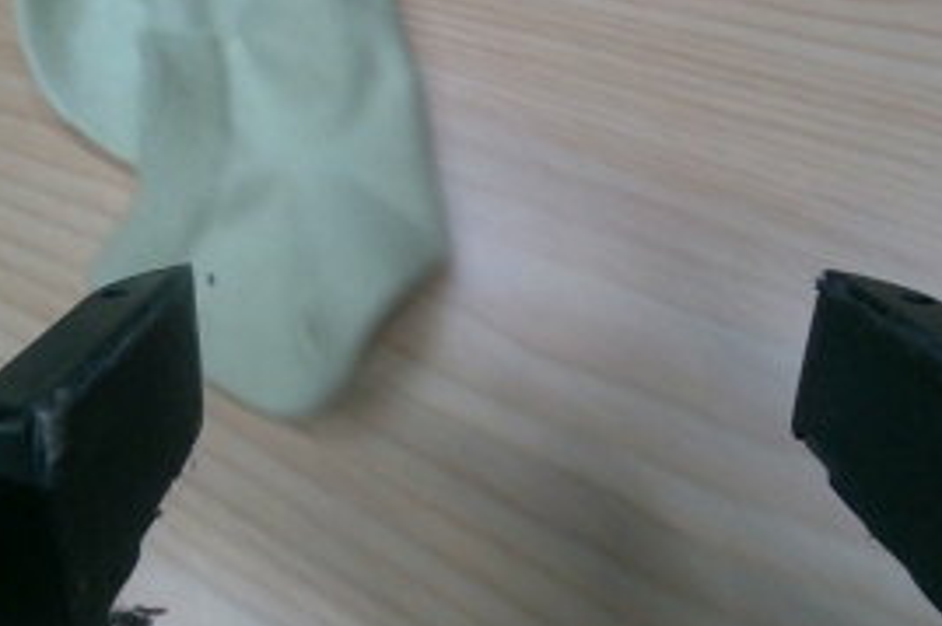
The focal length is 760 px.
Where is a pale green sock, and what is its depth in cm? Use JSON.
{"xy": [215, 43], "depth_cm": 19.4}
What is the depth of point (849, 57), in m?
0.166
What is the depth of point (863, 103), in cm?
16.1
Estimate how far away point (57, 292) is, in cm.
17.1
